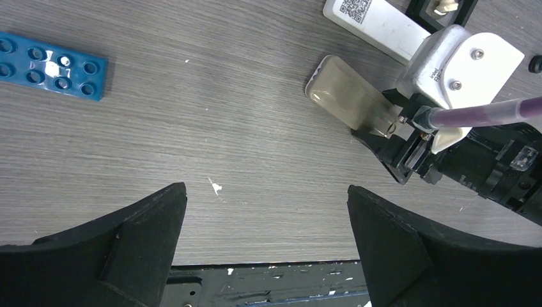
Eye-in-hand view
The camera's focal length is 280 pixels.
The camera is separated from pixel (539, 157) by nineteen centimetres.
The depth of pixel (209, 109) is twenty-six centimetres.
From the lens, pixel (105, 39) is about twenty-one centimetres away.
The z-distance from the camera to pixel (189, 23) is twenty-three centimetres.
